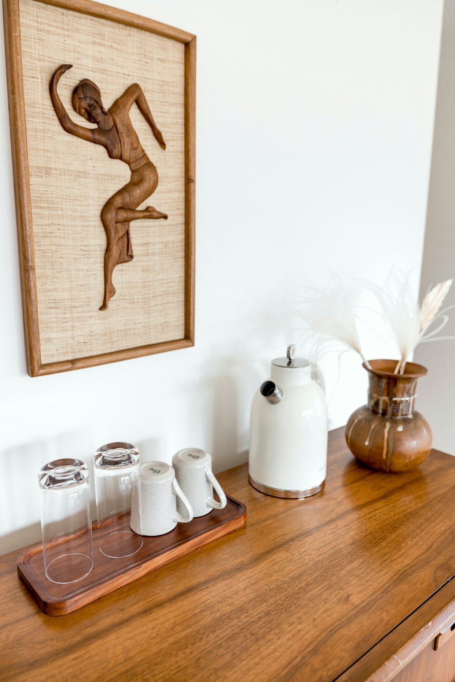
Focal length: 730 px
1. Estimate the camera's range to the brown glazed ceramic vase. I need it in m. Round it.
1.4 m
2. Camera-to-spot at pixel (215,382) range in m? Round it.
1.4 m
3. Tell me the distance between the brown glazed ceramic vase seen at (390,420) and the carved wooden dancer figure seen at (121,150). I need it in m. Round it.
0.7 m
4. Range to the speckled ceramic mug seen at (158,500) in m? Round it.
1.1 m
